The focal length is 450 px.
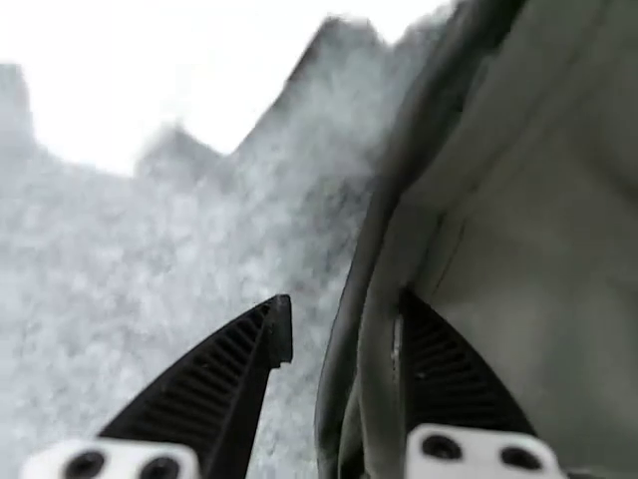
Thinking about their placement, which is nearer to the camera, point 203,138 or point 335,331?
point 203,138

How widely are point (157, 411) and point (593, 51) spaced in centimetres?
11.4

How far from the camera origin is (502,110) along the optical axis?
0.327ft

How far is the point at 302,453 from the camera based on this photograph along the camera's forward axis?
0.567ft

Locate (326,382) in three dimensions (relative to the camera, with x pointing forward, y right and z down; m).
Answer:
(0.144, 0.006, 0.047)

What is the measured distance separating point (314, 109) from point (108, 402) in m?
0.122

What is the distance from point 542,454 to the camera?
0.232 feet

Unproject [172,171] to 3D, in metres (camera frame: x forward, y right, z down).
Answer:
(0.112, -0.033, -0.015)

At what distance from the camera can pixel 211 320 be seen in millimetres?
136

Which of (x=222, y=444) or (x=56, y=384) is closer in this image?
(x=222, y=444)

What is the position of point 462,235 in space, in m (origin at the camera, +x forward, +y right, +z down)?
(0.117, 0.040, 0.000)

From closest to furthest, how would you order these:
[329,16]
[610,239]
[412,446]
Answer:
[412,446] < [329,16] < [610,239]

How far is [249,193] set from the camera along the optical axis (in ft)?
0.377

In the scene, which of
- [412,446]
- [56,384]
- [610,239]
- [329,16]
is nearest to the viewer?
[412,446]

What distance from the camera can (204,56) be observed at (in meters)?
0.095

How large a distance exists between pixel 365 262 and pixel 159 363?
76 mm

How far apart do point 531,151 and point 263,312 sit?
7.7 cm

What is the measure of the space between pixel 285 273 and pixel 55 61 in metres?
0.075

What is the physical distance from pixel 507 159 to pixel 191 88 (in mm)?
74

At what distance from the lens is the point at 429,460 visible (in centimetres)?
7.1

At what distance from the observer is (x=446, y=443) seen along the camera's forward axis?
74mm

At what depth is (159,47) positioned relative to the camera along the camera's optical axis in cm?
9.5

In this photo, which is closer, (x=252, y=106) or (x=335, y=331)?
(x=252, y=106)
